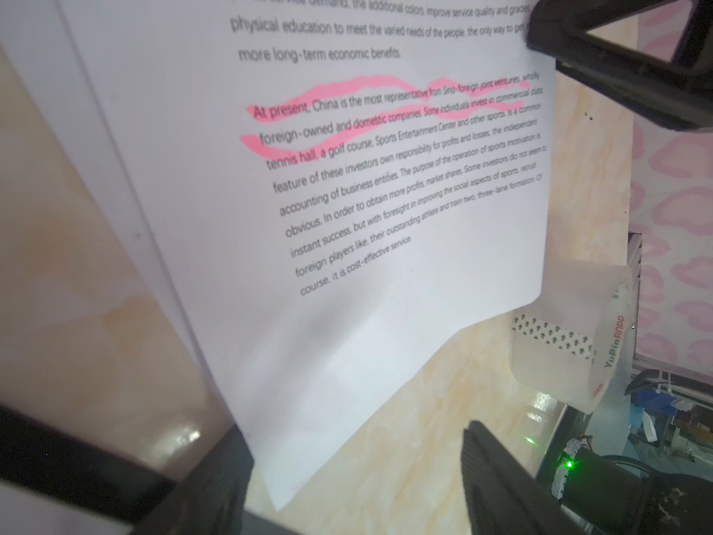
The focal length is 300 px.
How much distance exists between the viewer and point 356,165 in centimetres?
10.3

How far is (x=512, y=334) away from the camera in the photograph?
0.21 meters

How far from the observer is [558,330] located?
0.627 feet

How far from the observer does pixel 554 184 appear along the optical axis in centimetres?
21.4

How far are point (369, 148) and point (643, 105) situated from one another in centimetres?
12.9

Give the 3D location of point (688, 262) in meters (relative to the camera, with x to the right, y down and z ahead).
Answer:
(0.469, -0.006, 0.424)

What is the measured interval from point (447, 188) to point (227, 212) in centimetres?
9.5

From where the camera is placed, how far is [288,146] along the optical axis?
0.289 feet

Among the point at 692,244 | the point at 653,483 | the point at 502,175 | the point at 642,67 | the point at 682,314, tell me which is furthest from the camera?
the point at 682,314

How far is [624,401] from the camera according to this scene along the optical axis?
22.99 inches

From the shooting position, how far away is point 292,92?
0.09 m

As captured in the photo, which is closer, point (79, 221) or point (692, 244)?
point (79, 221)

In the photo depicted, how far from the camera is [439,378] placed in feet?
0.54

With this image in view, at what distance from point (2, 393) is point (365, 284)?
0.10 metres

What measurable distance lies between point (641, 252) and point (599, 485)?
336 mm

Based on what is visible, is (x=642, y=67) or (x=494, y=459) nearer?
(x=494, y=459)

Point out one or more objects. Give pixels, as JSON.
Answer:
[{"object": "clear tape roll", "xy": [573, 342]}]

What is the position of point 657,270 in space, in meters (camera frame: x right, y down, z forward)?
(0.460, 0.004, 0.459)
